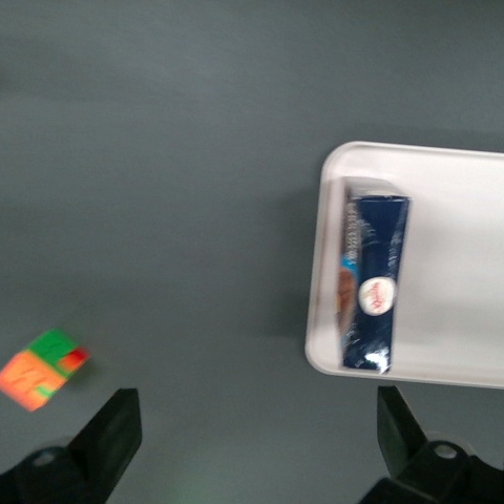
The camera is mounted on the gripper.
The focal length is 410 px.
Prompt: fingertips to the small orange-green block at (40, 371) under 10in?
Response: Nope

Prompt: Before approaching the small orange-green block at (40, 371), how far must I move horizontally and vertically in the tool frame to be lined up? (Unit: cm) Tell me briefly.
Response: You'd move 24.4cm left and 11.0cm down.

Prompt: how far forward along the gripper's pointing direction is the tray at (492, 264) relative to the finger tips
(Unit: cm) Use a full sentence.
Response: Ignoring sideways offset, the tray at (492, 264) is ahead of the fingertips along the tool axis by 25.3cm.

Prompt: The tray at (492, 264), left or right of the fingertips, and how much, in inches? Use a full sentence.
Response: The lateral move that lines the hand up with the tray at (492, 264) is 8.9in right.

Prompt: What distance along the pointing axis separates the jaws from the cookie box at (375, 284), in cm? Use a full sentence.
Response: Along the tool axis, the cookie box at (375, 284) sits beyond the tool tip by 16.9cm.

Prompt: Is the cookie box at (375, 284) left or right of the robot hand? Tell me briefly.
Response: The cookie box at (375, 284) lies to the gripper's right.

